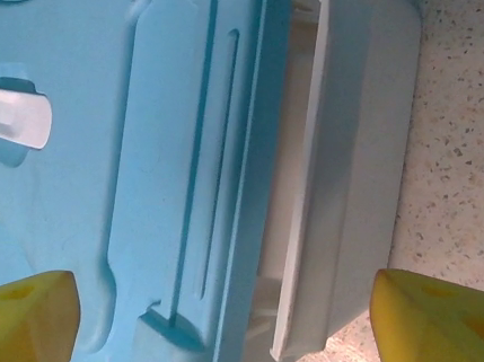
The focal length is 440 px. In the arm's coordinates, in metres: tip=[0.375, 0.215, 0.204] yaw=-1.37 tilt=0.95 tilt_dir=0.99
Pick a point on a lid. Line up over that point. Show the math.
Lid: at (114, 8)
Spot straight below the gripper: (300, 275)
Offset right in the image ≈ -0.062 m
Offset up in the image ≈ 0.086 m
Image right, in the arm's axes = (cos(yaw), sin(yaw)) = (cos(-1.37), sin(-1.37)) = (0.199, -0.980)
Image up, in the arm's axes = (-sin(yaw), cos(yaw)) = (0.980, 0.199)
Move = offset right × image right + offset up × image up = -0.062 × (0.199, -0.980) + 0.086 × (0.980, 0.199) = (0.072, 0.078) m
Goal = tip + move = (0.375, 0.215) + (0.072, 0.078) = (0.447, 0.293) m
Length of the move = √(0.072² + 0.078²) = 0.106 m
Lined up before moving (within 0.02 m)? 0.106 ≥ 0.02, so no
